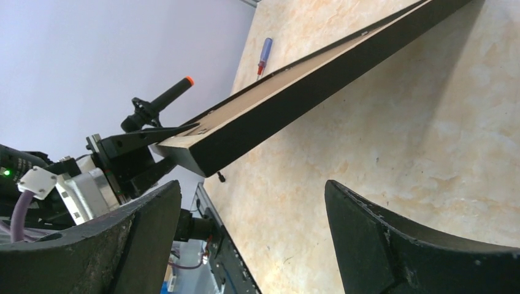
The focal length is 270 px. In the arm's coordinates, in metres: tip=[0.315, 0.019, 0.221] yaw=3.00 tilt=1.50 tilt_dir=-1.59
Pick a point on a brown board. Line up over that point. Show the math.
Brown board: pixel (246, 119)
Going straight down, the gripper lands at: (454, 234)
Error right in the image: about 0.011 m (as if seen from straight overhead; perspective puts the point's pixel left of the landing spot)
Error up in the image: about 0.034 m
Image right, in the arm's axes = (cos(yaw), sin(yaw)) = (cos(3.00), sin(3.00)) = (-0.990, 0.141)
Image up, in the arm's axes = (-sin(yaw), cos(yaw)) = (-0.141, -0.990)
Move = error right * image right + error up * image up = 0.011 * (-0.990, 0.141) + 0.034 * (-0.141, -0.990) = (-0.016, -0.032) m
Target = tip + move = (0.315, 0.019) + (-0.016, -0.032) = (0.299, -0.013) m
Distance to move = sqrt((-0.016)^2 + (-0.032)^2) = 0.036 m
Lined up before moving (within 0.02 m)? 0.036 >= 0.02, so no
